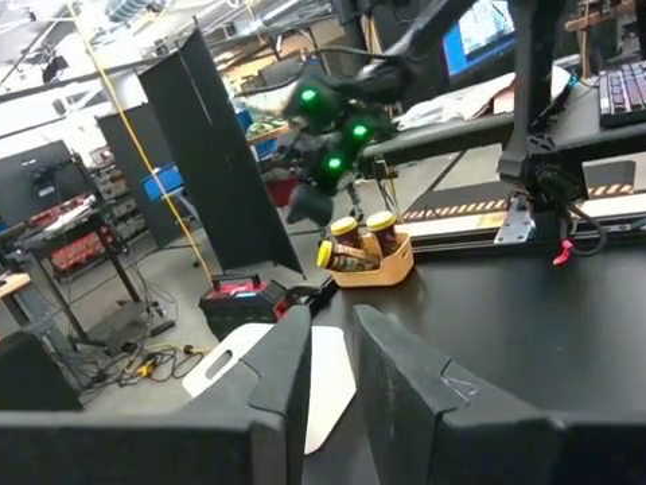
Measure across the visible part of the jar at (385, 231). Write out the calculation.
True span ≈ 7.4 cm
Endpoints: (377, 213), (395, 251)
Span in the image = √((395 − 377)² + (251 − 213)²) = 42 px
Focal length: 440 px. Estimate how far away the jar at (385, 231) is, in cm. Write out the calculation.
Distance from the camera = focal length × true span ÷ span in the image = 440 × 7.4 ÷ 42 = 77.5 cm
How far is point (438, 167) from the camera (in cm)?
425.5
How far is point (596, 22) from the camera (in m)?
3.317
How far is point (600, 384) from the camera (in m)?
0.423
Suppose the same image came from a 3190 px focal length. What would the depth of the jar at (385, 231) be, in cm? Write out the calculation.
Distance from the camera = focal length × true span ÷ span in the image = 3190 × 7.4 ÷ 42 = 562.0 cm
